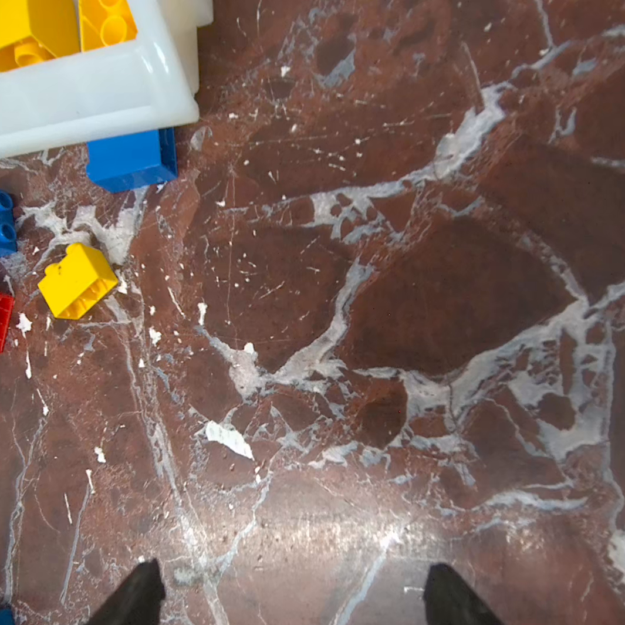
**Question:** In pixel coordinates with the origin at the top-left and y increasing downward, which has the smaller y value: the yellow brick at pixel x=108, y=25 or the yellow lego at pixel x=81, y=280?
**Answer:** the yellow brick

**Question:** If the picture were mirrored top-to-bottom, would the yellow brick at pixel x=108, y=25 then sit nearer the top edge than the yellow lego at pixel x=81, y=280?
**Answer:** no

